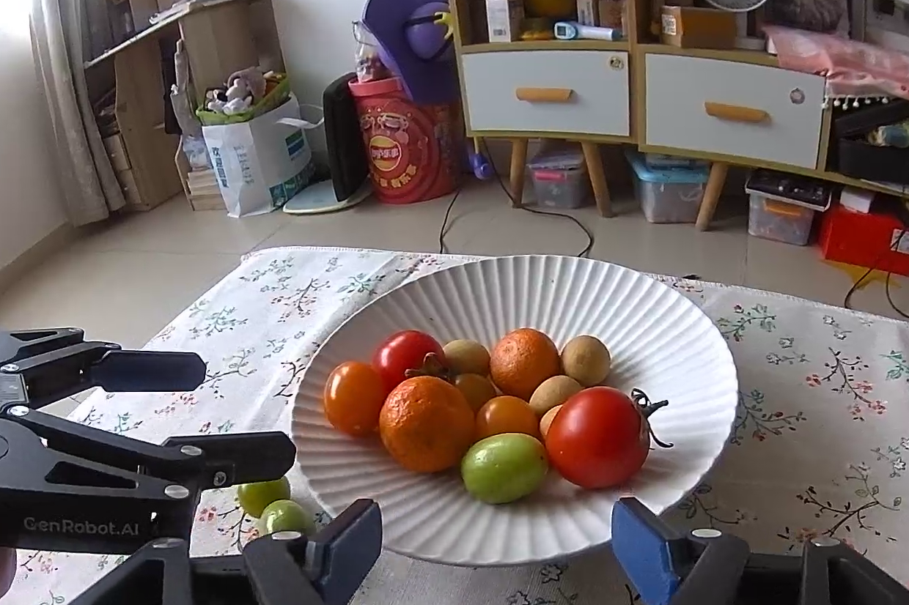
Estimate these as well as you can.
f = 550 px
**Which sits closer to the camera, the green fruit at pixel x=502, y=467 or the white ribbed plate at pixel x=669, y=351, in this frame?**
green fruit

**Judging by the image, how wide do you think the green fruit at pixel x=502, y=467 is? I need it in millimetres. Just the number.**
34

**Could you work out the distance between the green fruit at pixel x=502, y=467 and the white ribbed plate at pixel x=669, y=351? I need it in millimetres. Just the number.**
113

